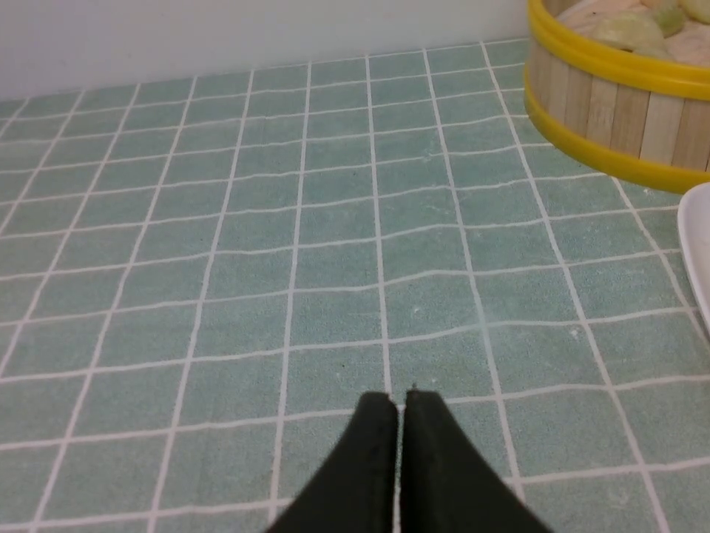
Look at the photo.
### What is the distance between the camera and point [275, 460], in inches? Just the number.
11

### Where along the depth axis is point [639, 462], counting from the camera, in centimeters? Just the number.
25

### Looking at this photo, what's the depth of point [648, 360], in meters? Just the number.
0.28

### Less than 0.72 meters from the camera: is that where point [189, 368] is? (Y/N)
Y

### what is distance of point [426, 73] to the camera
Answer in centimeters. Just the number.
52

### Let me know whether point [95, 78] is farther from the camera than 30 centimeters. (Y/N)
Y

